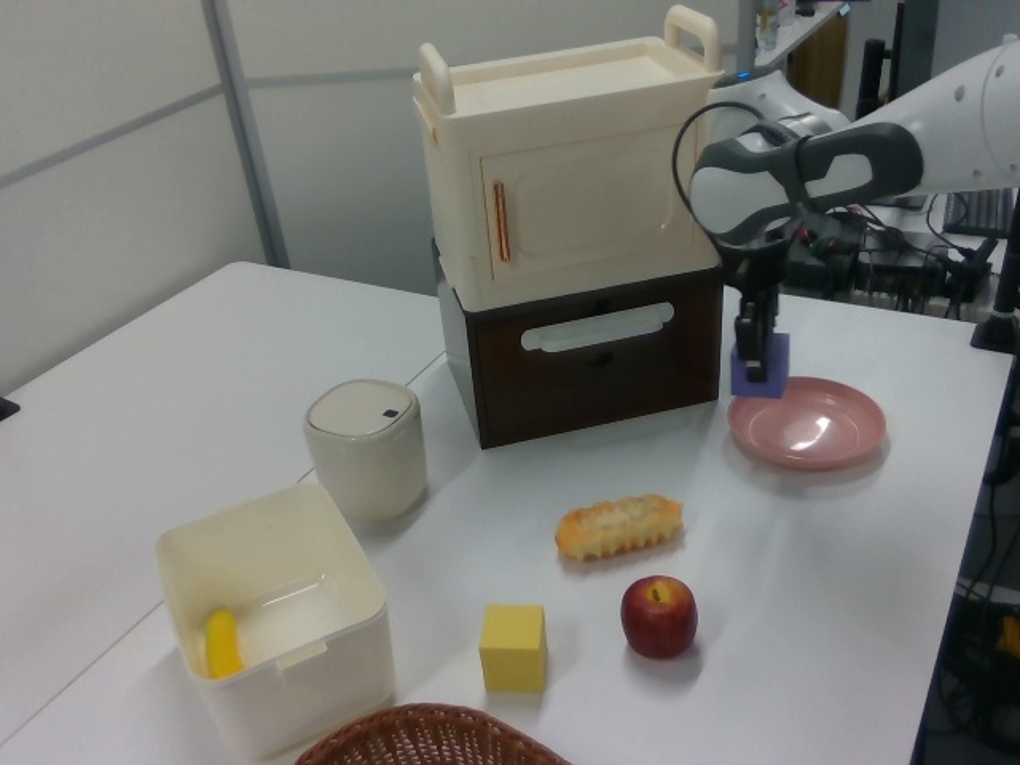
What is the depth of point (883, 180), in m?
0.786
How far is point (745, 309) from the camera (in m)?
1.107
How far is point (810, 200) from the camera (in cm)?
84.9
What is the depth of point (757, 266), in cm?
108.5
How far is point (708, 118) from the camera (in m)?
1.026
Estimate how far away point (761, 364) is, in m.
1.153
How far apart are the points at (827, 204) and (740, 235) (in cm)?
11.3
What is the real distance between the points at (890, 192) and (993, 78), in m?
0.112
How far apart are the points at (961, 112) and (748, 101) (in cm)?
28.1
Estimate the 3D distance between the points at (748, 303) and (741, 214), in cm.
21.7
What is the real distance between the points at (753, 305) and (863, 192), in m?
0.311
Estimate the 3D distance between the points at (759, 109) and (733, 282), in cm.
20.5
